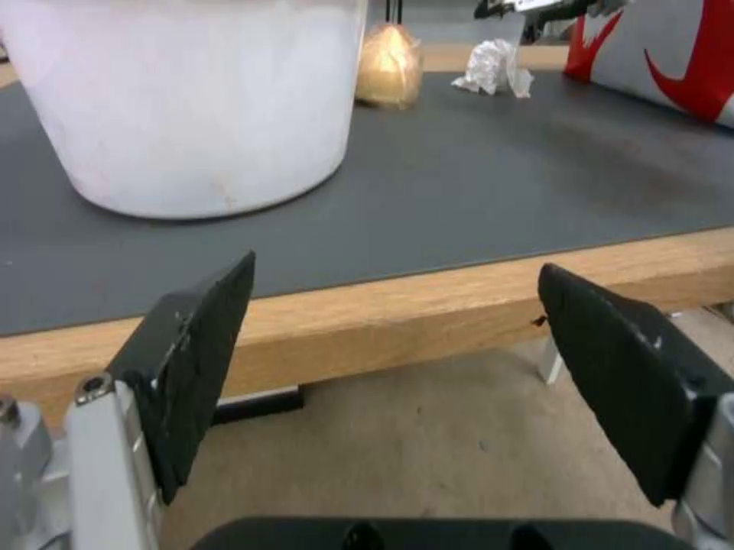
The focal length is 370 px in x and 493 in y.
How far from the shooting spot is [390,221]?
224 millimetres

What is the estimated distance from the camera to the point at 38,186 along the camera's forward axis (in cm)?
23.8

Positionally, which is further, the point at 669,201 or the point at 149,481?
the point at 669,201

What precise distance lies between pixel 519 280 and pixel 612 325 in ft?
0.309

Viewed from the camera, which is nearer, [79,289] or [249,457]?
[79,289]

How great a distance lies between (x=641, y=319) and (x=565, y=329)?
0.076 ft

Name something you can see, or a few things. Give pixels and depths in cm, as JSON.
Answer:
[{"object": "bowl", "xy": [192, 100], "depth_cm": 17.1}]

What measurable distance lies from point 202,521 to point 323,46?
987 mm

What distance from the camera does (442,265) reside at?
0.192 meters

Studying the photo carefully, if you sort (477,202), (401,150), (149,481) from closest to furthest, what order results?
1. (149,481)
2. (477,202)
3. (401,150)

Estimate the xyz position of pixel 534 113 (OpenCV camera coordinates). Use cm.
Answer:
(18.1, -13.2, 40.2)

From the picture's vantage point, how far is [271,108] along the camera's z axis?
0.186 m

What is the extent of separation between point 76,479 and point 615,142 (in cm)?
41.2

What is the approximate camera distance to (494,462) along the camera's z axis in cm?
105.7

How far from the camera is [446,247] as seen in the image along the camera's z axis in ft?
0.671

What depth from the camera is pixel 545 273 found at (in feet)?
0.405

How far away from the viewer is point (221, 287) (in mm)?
104

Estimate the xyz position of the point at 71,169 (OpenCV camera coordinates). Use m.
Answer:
(-0.166, -0.044, 0.207)
